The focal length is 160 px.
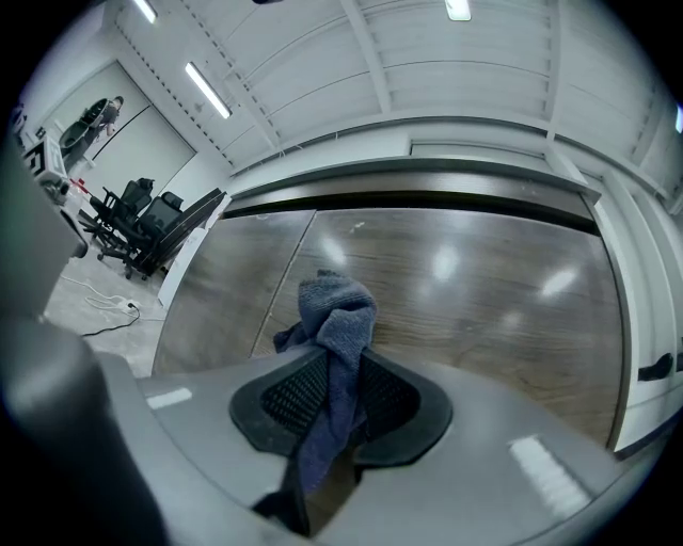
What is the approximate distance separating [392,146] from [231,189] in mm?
2982

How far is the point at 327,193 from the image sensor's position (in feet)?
0.71

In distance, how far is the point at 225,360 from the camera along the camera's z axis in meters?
0.15

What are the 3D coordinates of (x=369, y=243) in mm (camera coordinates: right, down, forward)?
(23, -25, 153)

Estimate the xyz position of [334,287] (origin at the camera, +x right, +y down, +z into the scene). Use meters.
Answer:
(-0.008, 0.013, 0.111)

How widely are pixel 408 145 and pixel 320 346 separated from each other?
5.976 feet

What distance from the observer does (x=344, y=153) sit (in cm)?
145.8

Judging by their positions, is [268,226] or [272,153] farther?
[272,153]

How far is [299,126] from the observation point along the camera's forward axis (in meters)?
1.83

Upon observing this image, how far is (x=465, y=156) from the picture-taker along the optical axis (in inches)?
5.85

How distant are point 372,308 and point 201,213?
112.48 inches

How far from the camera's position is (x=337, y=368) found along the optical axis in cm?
9.4

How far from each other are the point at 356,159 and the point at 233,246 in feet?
4.76

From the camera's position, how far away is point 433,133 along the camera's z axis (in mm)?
1243

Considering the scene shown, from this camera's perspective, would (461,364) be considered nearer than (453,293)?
Yes

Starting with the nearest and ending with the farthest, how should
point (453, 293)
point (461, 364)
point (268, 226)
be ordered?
point (461, 364) → point (453, 293) → point (268, 226)

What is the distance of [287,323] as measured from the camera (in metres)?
0.14

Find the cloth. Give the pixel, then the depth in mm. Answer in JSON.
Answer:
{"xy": [333, 315], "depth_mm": 100}
